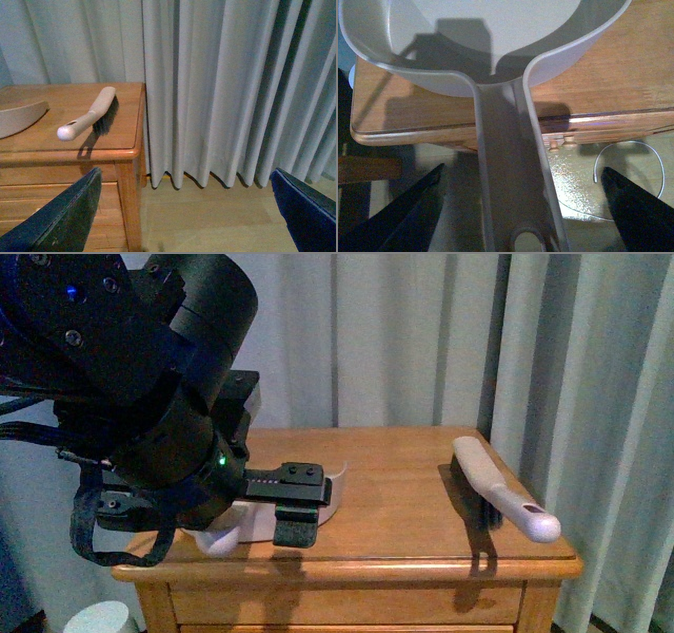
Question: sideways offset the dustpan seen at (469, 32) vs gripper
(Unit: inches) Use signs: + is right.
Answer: -1.7

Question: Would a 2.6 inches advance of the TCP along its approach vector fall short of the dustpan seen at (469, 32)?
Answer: Yes.

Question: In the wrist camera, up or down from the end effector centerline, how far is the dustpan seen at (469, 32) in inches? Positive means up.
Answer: +2.0

